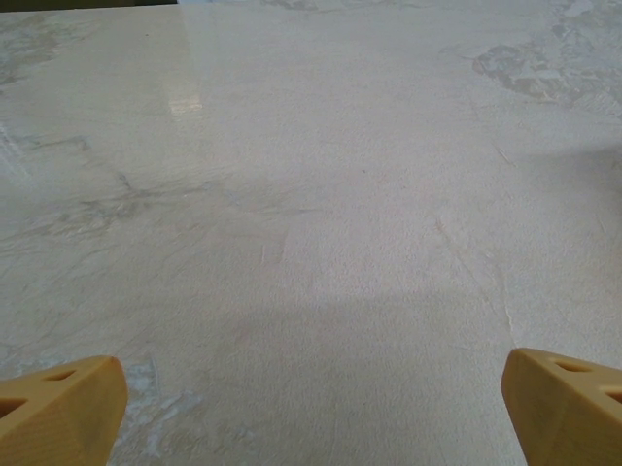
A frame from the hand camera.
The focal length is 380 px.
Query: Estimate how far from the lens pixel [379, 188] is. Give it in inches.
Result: 8.4 in.
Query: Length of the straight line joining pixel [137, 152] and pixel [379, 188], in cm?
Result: 14.8 cm.
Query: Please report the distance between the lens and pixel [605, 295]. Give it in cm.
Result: 17.4 cm.
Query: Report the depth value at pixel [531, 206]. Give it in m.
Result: 0.207 m.
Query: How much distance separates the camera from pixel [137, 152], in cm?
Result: 23.1 cm.
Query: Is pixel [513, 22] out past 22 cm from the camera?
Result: Yes.
